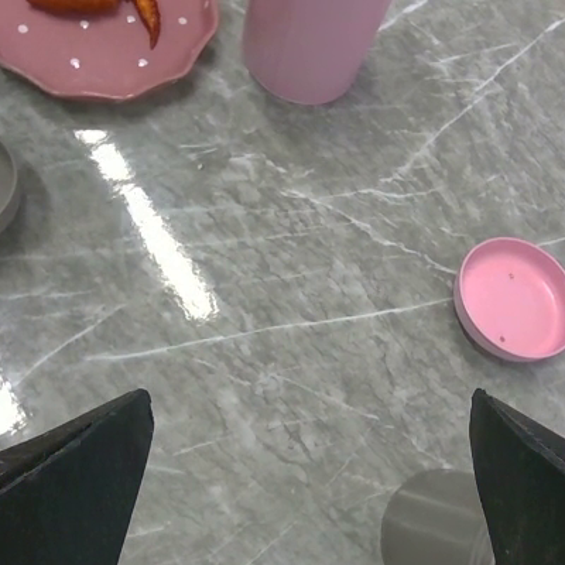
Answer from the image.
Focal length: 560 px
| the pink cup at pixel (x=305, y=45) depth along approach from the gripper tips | 34.4 centimeters |
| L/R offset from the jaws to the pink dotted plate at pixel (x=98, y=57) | left: 17.5 centimeters |
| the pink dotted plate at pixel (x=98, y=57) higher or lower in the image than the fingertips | higher |
